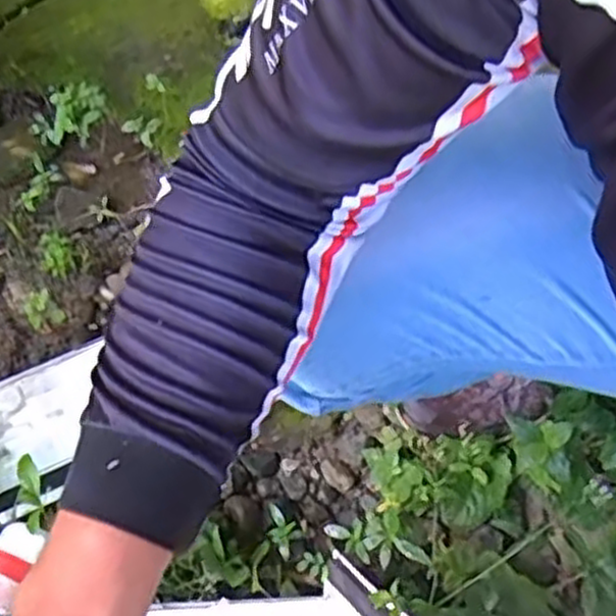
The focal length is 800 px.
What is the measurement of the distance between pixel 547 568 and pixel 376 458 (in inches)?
7.03

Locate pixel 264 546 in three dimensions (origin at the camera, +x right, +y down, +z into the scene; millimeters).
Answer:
(-40, 220, 735)

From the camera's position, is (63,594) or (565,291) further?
(565,291)

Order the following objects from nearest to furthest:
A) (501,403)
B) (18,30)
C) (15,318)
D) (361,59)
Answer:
(361,59)
(501,403)
(15,318)
(18,30)

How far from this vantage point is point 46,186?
3.358 feet

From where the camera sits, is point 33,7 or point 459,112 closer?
point 459,112

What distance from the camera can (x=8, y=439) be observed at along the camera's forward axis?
2.618 ft

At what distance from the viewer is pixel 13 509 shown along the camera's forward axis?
30.28 inches

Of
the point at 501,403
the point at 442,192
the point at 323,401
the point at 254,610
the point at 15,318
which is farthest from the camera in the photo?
the point at 15,318

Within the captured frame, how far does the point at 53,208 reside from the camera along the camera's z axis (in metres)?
1.021

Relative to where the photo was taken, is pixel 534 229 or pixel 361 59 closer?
pixel 361 59

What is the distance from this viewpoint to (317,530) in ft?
2.505

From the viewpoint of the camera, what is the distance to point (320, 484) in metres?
0.799

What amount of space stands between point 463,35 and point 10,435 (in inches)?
26.58

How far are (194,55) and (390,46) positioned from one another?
2.846ft

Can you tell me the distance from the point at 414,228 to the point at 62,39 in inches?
34.55

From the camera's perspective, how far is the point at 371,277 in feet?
1.531

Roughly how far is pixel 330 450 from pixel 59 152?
21.87 inches

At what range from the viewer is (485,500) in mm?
750

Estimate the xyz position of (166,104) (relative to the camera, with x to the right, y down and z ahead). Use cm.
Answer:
(-18.7, -27.0, 104.4)

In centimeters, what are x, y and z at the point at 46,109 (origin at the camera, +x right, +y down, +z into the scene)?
(-37.2, -28.2, 111.1)

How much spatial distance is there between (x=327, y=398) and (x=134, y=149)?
645 millimetres

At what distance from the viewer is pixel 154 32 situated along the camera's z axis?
44.55 inches
